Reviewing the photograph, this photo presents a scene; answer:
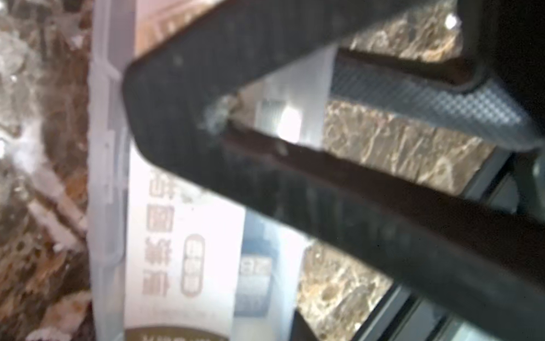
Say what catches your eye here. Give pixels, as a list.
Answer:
- clear plastic case (175, 258)

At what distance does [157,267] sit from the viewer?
72 millimetres

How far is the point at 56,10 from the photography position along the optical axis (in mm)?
70

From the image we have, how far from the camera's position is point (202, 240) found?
2.82 inches

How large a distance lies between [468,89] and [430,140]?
0.268 feet

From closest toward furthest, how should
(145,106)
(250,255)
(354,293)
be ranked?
(145,106) < (250,255) < (354,293)

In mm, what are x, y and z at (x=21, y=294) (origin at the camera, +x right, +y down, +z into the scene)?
(-60, 28, 81)

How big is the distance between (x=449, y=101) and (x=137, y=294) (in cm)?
7.8

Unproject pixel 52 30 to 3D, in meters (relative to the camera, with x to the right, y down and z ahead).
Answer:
(-0.048, -0.029, 0.070)

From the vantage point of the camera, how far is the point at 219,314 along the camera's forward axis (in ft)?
0.254

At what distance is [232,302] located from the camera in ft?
0.254

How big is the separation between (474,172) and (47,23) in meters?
0.190

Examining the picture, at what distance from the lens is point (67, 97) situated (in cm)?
7.6

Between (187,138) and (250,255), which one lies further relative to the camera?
(250,255)

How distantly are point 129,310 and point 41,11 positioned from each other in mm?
62

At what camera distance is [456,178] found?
18.8 centimetres

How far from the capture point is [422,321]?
19.6cm

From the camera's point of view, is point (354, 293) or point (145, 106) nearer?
point (145, 106)
